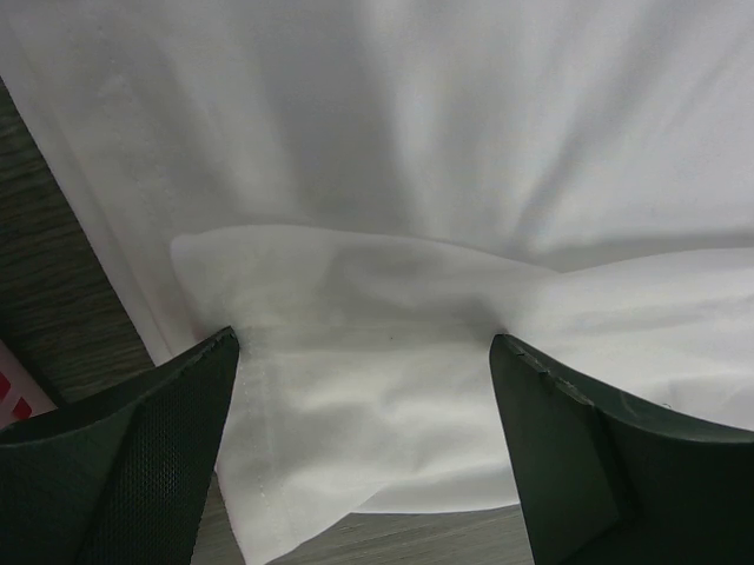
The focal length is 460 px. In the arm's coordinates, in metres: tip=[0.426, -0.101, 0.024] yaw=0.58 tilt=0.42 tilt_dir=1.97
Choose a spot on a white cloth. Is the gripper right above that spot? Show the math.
White cloth: pixel (323, 153)
Spot straight below the gripper: (366, 334)
Error right in the picture ≈ -0.012 m
Error up in the picture ≈ 0.059 m
Picture right, in the arm's axes = (cos(yaw), sin(yaw)) = (cos(0.58), sin(0.58)) = (0.836, 0.548)
Picture up, in the arm's axes = (-sin(yaw), cos(yaw)) = (-0.548, 0.836)
Move = error right × picture right + error up × picture up = -0.012 × (0.836, 0.548) + 0.059 × (-0.548, 0.836) = (-0.042, 0.043) m
Target = tip + move = (0.426, -0.101) + (-0.042, 0.043) = (0.384, -0.058) m
Distance to move = √((-0.042)² + 0.043²) = 0.060 m
Lined up (within 0.02 m)? 0.060 ≥ 0.02, so no
